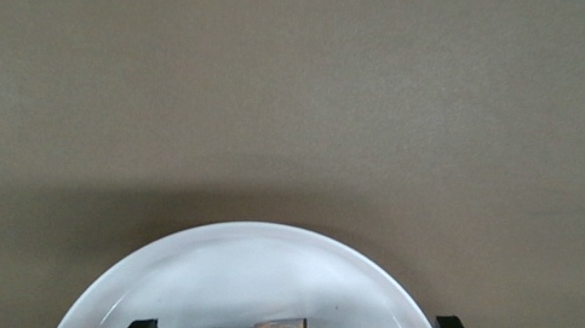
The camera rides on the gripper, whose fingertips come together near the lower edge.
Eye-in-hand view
Question: In the approach direction, what's the distance between the fingertips and the plate at pixel (229, 275)?
Options: 2.4cm | 4.9cm | 1.2cm | 0.6cm
Answer: 4.9cm

Question: sideways move needed to align with the plate at pixel (229, 275)?
Options: left 3.3cm | right 3.3cm
Answer: left 3.3cm

